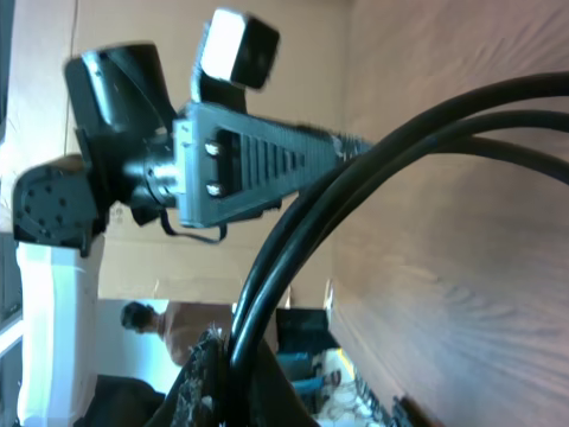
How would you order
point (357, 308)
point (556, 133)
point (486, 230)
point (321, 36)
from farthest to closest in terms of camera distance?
point (321, 36)
point (357, 308)
point (486, 230)
point (556, 133)

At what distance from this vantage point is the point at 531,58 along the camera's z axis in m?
0.400

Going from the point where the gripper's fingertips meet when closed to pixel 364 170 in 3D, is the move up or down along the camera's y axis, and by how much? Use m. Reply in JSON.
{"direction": "up", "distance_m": 0.044}

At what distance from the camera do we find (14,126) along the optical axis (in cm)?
87.7

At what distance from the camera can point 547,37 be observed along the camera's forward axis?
0.383m

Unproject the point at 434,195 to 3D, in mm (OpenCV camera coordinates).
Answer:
(204, -25, 552)

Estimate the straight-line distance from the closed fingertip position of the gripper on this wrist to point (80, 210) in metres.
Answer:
0.225

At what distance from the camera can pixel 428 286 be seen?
55.3 cm

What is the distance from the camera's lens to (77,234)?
0.901ft

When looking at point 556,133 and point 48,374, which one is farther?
point 556,133

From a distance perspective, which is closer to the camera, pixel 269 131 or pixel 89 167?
pixel 269 131

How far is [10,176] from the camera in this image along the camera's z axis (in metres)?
0.878

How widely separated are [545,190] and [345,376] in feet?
11.300

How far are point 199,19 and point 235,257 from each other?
0.589m

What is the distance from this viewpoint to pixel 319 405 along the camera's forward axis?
3312 mm

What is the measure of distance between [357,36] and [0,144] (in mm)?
2852

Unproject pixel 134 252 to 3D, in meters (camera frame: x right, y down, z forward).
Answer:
(-0.367, 0.094, 0.908)

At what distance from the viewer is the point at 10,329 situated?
2723 millimetres

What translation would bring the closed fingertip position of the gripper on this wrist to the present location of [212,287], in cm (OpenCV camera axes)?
(-16.7, 14.7, 83.7)

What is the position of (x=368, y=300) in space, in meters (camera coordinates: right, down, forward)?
(0.157, 0.166, 0.755)

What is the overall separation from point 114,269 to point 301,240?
36.56 inches

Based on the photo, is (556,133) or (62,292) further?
(556,133)

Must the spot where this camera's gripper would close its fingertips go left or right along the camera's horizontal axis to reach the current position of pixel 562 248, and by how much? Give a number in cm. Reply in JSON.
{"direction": "right", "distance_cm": 24.8}

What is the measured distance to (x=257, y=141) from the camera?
7.47 inches

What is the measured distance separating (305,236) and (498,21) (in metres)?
0.482

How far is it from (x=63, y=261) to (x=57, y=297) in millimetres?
34

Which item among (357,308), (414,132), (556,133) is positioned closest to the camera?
(414,132)
